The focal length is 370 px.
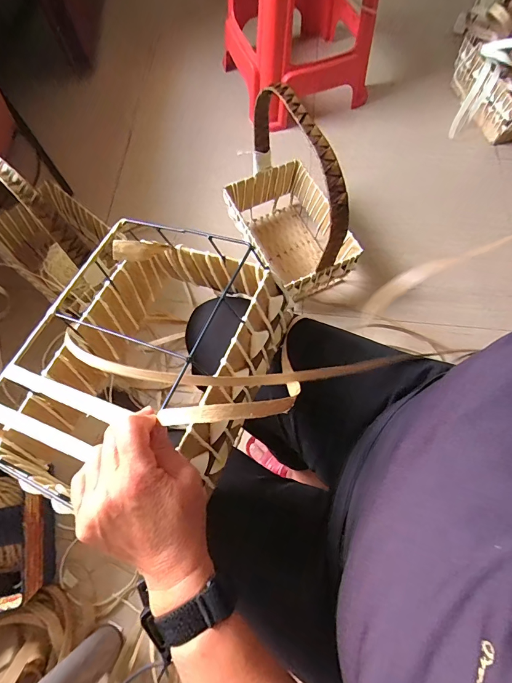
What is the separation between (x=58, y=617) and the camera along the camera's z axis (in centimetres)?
73.3

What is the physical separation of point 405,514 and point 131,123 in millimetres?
1549

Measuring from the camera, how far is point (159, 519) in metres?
0.260

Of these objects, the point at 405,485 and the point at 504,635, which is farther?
the point at 405,485

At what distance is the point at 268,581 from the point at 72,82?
1.630 m

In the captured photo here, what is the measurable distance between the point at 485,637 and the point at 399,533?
0.066 m

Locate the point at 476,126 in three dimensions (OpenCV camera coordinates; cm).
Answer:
(76.8, -74.9, 129.1)

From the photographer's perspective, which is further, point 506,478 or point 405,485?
point 405,485

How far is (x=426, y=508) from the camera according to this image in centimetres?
23.6

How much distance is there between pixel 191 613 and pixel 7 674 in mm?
714

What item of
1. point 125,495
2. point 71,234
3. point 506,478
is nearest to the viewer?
point 506,478

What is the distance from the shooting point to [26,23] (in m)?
1.188

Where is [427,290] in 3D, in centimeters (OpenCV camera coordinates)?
(48.6, -14.6, 105.3)

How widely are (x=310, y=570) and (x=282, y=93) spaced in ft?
2.661

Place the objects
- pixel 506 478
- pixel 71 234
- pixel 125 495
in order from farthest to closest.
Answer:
1. pixel 71 234
2. pixel 125 495
3. pixel 506 478

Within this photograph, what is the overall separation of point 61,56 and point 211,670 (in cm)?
169.3

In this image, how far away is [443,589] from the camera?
0.204 meters

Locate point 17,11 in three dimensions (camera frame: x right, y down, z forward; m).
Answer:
(-0.744, -1.030, 1.157)

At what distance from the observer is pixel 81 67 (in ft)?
4.274

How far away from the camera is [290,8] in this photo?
3.151 feet

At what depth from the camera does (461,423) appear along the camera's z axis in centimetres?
24.6

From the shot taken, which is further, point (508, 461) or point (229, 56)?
point (229, 56)

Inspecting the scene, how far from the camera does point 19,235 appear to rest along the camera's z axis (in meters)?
1.043
